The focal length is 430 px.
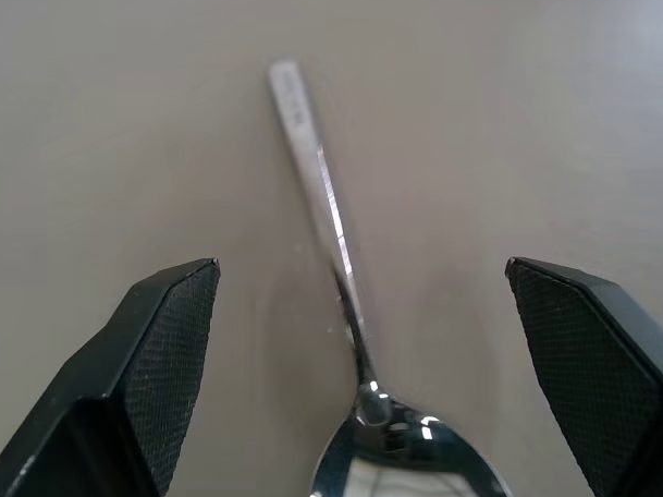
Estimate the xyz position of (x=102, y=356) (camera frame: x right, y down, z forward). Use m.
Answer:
(-0.033, 0.016, 0.062)

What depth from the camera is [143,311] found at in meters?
0.070

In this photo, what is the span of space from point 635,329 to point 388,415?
0.058 meters

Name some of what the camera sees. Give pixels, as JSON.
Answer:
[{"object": "spoon", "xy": [326, 246]}]

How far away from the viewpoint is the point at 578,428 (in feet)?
0.245

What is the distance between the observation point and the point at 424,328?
11.2 cm

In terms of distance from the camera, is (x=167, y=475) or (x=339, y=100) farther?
(x=339, y=100)

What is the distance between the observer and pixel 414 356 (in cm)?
11.0

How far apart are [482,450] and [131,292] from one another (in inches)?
3.35

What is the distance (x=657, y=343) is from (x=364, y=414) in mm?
64

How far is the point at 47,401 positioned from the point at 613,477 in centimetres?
8.3

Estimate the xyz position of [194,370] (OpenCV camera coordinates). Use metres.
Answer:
(-0.026, 0.023, 0.083)

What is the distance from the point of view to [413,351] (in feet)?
0.362

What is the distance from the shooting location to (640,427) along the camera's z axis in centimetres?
6.1

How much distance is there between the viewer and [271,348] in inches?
4.39

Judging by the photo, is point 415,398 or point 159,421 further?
point 415,398

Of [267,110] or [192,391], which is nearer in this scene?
[192,391]

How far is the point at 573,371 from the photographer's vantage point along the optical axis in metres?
0.076
